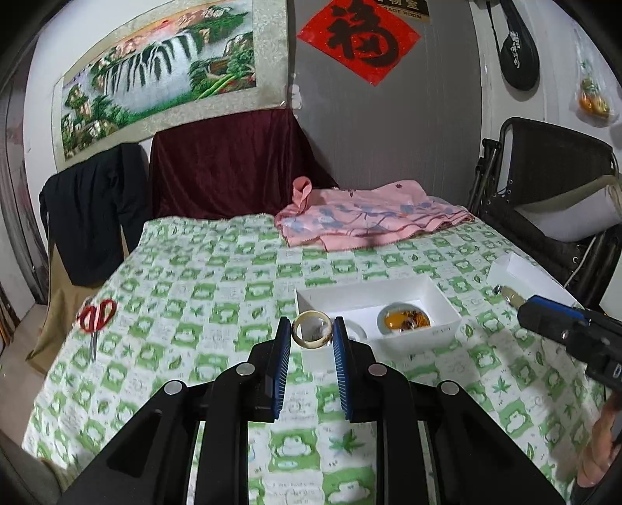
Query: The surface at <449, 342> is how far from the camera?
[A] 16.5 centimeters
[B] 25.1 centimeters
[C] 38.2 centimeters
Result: B
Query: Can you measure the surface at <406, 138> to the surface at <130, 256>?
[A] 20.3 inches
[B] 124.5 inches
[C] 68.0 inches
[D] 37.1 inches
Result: D
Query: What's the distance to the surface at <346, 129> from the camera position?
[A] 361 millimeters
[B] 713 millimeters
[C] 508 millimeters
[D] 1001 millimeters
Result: B
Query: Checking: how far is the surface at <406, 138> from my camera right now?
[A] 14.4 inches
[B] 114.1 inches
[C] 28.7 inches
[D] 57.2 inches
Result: C
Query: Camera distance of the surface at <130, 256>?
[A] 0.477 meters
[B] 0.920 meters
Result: A
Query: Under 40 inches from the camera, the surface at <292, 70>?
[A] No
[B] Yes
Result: B
